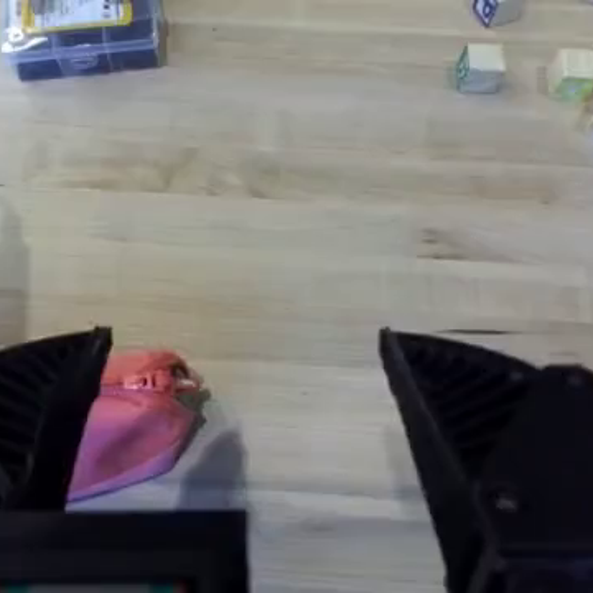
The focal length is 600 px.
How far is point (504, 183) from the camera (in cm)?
49.4
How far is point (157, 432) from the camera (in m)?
0.372
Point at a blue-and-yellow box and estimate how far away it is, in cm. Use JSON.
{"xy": [81, 35], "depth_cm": 51.2}
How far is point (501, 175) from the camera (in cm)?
49.7
